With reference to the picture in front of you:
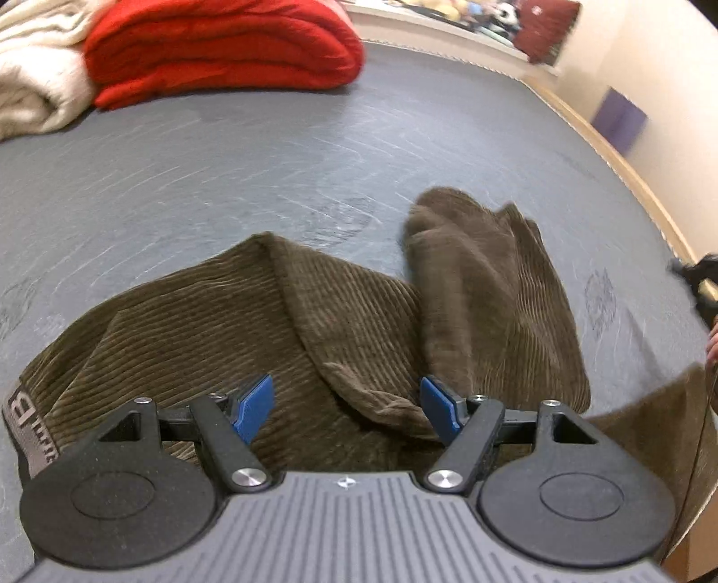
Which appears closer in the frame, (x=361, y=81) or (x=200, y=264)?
(x=200, y=264)

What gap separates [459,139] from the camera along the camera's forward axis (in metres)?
0.57

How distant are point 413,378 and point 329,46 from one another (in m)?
0.59

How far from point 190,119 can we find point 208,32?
6.82 inches

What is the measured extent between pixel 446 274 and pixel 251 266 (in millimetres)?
186

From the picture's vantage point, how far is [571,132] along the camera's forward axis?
0.82 m

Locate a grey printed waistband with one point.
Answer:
(27, 431)

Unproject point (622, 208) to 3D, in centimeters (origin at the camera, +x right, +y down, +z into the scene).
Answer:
(68.6, -23.0, 60.2)

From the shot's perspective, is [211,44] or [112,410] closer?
[112,410]

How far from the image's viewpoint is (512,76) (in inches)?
40.39

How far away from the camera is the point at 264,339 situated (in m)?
0.27

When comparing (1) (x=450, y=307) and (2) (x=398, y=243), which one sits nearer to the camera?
(1) (x=450, y=307)

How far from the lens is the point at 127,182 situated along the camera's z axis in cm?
36.5

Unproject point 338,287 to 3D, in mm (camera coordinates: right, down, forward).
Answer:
(-9, -11, 292)

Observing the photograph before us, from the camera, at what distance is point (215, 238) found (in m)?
0.34

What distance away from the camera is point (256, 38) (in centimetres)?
44.8

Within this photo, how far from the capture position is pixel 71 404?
18.9cm

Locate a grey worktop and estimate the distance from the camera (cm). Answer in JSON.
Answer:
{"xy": [269, 171], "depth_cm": 41.4}

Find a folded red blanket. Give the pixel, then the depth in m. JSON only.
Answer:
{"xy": [225, 50], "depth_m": 0.457}

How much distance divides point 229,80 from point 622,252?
848mm

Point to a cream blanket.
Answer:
(32, 76)
